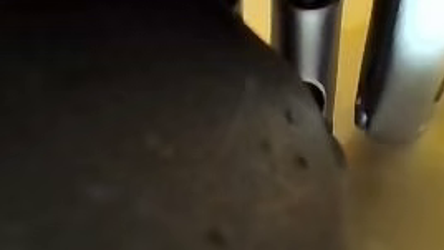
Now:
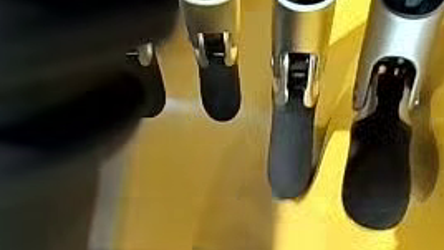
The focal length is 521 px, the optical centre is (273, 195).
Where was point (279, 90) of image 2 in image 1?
moved
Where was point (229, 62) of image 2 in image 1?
moved
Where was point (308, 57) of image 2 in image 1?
moved
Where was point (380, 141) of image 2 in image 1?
moved
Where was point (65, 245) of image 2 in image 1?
on the gripper
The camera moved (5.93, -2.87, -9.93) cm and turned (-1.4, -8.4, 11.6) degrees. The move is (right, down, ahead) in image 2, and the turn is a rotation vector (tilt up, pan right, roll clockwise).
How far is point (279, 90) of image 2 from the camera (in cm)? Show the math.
Match in image 1: it moved, so can't triangulate
Estimated depth ≈ 14.3 cm
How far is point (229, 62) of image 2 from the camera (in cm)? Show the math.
Match in image 1: it moved, so can't triangulate
Estimated depth ≈ 14.6 cm
